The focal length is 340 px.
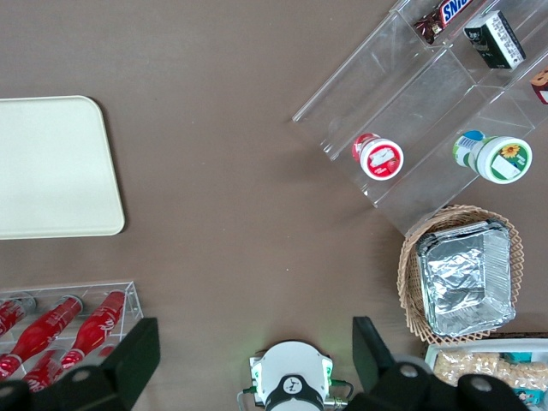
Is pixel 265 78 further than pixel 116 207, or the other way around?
pixel 116 207

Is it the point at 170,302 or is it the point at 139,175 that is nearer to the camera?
the point at 139,175

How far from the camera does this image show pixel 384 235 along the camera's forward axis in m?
0.664

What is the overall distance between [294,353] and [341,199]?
0.349 metres

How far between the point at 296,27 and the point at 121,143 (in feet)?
1.166

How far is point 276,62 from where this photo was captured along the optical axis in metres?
0.558

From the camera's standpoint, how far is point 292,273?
27.17 inches

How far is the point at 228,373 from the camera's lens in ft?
2.543

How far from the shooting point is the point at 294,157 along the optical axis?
609 millimetres

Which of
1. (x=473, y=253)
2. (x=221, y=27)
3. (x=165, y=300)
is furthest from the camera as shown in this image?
(x=165, y=300)

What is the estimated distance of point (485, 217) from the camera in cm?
59.3

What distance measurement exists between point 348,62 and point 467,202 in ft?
1.150

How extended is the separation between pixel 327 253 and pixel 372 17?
420mm

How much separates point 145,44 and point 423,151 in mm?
497

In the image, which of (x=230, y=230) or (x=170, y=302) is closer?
(x=230, y=230)

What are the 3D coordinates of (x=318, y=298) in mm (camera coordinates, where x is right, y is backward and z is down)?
(81, -712, 200)

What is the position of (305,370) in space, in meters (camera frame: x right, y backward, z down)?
(0.055, -0.724, 0.356)

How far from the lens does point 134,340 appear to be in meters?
0.122

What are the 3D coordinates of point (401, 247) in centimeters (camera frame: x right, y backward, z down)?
(24.0, -67.1, 8.9)

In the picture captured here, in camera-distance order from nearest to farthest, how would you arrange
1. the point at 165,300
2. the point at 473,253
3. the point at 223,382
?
the point at 473,253 < the point at 165,300 < the point at 223,382

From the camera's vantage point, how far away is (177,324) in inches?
28.71

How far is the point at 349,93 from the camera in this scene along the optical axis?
1.882 feet

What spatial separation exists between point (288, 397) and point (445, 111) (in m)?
0.623
